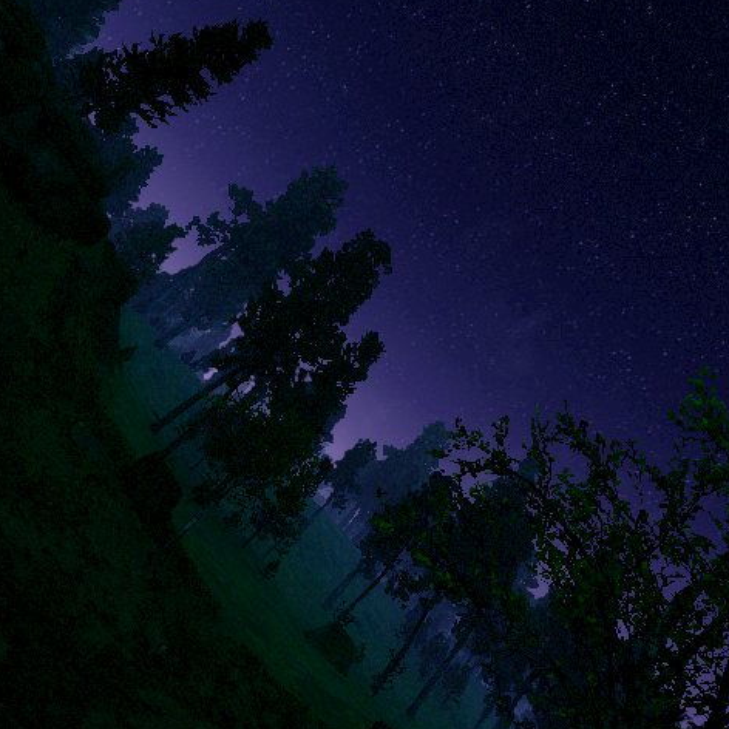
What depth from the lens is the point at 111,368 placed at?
40655 millimetres

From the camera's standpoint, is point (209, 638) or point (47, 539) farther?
point (209, 638)

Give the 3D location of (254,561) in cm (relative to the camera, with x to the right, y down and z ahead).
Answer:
(-1516, 2689, 7177)

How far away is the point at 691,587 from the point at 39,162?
3033cm

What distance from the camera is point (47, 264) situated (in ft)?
88.1

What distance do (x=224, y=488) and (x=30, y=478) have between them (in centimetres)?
1036

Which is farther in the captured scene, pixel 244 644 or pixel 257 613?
pixel 257 613

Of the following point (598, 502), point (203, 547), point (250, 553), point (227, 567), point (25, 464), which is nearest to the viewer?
point (598, 502)

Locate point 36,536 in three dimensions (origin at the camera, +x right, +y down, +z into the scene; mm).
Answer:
(-10963, 5661, 17615)

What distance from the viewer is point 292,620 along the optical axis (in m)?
67.1

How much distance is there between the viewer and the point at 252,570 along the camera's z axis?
221ft

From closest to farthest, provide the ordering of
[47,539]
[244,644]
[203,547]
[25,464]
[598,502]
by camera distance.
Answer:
[598,502] < [47,539] < [25,464] < [244,644] < [203,547]

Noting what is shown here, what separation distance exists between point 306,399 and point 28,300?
44.4m

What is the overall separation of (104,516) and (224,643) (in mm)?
9753

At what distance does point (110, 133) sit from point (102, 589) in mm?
59039

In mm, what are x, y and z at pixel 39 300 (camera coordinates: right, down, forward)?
(-17004, -3499, 26516)

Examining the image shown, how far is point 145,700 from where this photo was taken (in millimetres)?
16130

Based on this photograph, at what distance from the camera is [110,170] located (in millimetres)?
77846

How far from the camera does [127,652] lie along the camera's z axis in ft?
57.2

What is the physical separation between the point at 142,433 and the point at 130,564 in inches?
1418

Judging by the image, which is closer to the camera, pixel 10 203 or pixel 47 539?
pixel 47 539

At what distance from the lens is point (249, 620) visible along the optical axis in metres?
42.2

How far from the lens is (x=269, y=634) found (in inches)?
1741
